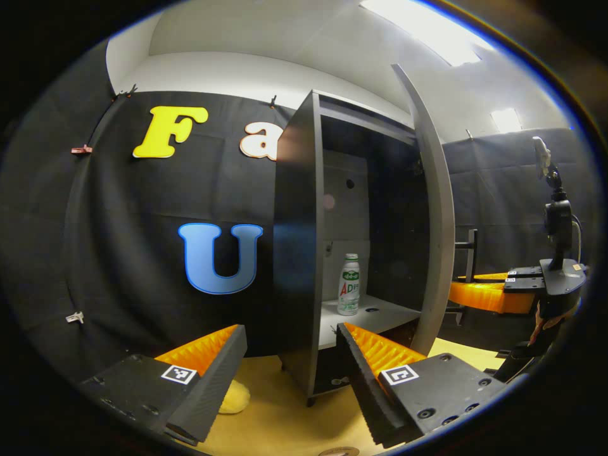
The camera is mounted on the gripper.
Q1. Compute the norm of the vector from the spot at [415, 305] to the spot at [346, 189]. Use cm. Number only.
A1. 52.9

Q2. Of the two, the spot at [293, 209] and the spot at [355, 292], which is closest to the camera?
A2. spot at [293, 209]

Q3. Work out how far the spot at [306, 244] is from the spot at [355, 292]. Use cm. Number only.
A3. 28.3

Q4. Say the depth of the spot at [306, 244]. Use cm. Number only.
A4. 38.9

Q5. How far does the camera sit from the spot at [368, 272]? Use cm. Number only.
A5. 77.3

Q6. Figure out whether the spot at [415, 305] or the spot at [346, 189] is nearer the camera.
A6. spot at [415, 305]

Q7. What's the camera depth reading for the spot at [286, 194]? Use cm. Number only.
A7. 53.5

